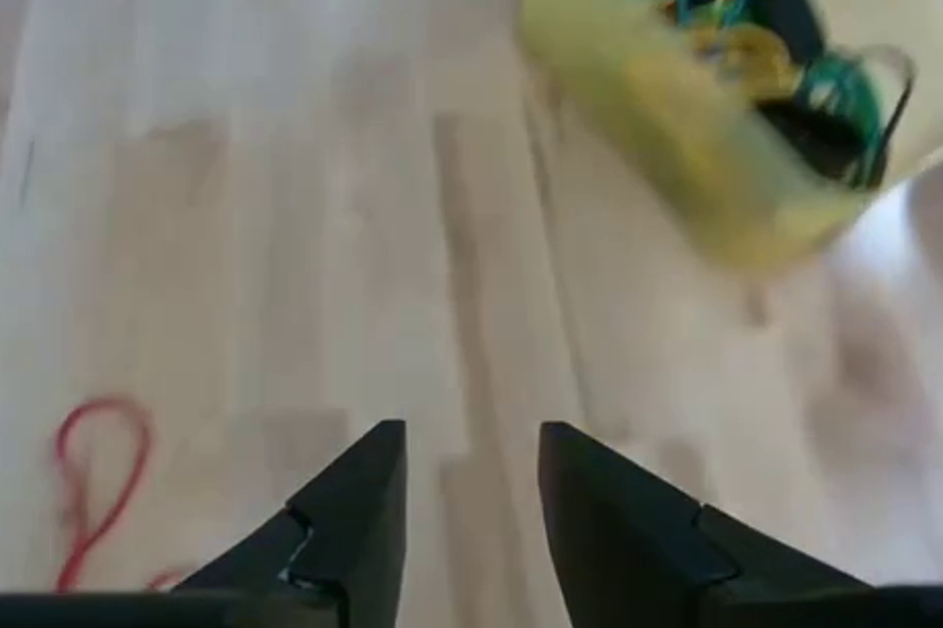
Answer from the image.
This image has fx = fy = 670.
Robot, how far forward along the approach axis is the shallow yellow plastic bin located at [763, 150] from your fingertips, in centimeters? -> 14.1 cm
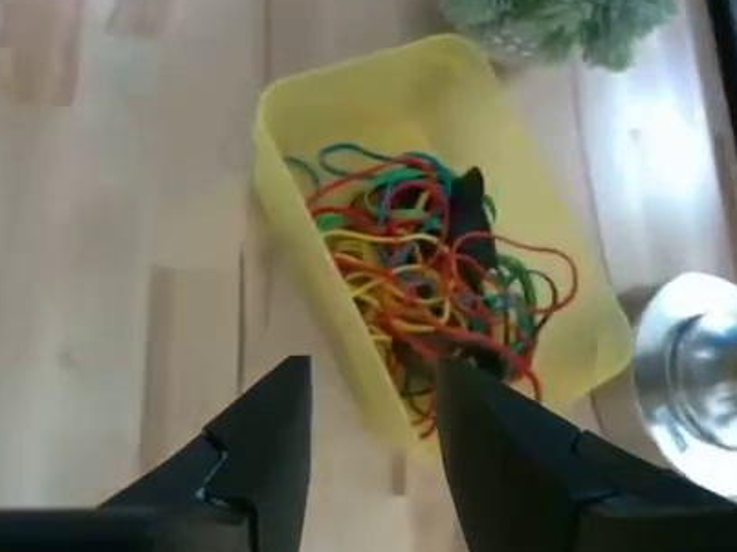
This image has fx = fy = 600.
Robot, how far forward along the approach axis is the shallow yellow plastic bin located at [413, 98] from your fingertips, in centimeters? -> 25.6 cm
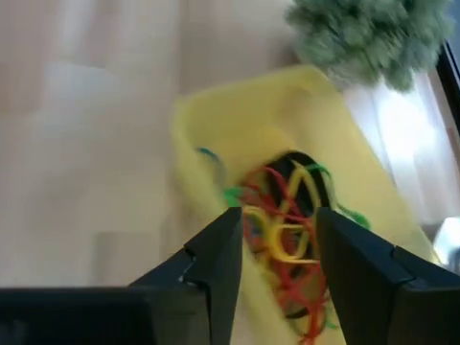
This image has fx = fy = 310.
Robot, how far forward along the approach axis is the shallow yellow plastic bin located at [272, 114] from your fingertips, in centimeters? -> 17.6 cm
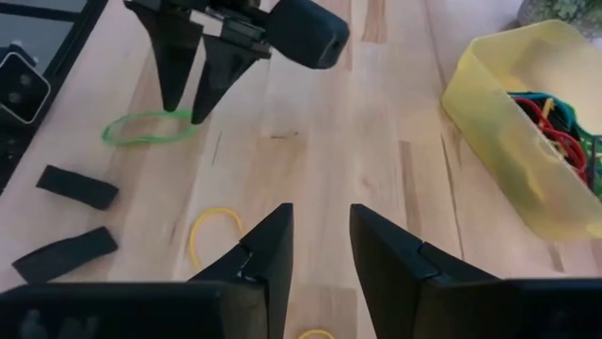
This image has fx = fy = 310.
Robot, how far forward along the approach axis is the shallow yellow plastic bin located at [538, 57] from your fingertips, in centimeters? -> 24.3 cm
